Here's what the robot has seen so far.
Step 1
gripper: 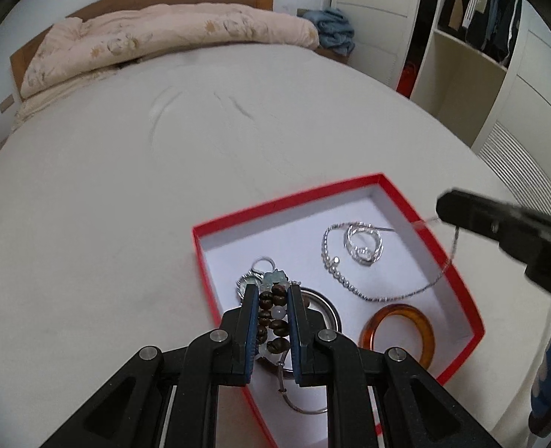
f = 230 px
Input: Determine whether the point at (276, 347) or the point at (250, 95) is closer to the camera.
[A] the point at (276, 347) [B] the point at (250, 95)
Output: [A]
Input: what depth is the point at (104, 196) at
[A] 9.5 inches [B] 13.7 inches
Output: [A]
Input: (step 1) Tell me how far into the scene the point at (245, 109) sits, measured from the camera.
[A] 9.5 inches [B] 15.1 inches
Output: [B]
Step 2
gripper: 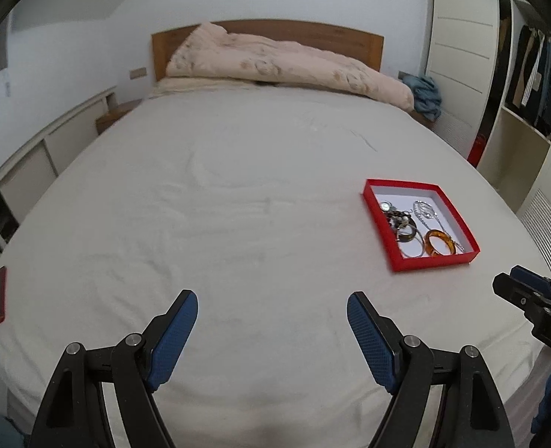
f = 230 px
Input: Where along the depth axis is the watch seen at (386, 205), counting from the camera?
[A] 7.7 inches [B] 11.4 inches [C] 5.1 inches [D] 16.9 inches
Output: [D]
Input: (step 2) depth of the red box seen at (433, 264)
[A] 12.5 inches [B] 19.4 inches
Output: [A]
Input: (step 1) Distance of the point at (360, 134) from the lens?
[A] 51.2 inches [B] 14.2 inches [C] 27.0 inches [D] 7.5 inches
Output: [B]
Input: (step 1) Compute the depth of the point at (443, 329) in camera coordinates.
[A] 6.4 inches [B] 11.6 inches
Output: [A]
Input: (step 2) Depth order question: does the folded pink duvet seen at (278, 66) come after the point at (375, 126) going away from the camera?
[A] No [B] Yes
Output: [B]
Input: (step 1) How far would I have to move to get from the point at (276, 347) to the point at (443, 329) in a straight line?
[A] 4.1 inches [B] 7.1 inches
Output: [B]
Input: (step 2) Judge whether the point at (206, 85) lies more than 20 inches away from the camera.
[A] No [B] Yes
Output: [B]
